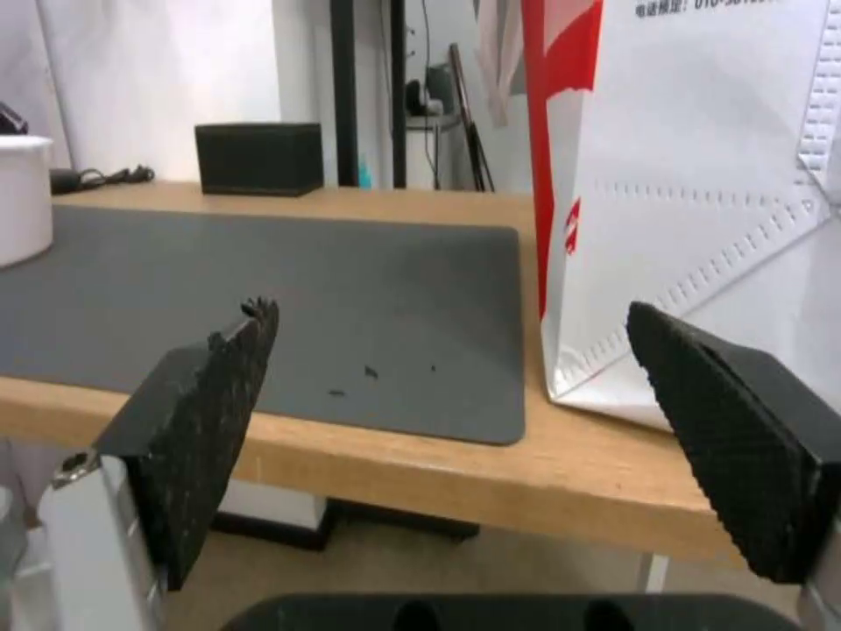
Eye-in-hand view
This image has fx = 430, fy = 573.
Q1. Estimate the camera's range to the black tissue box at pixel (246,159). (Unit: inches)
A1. 30.8 in

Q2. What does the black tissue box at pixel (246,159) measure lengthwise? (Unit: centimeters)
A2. 22.7 cm

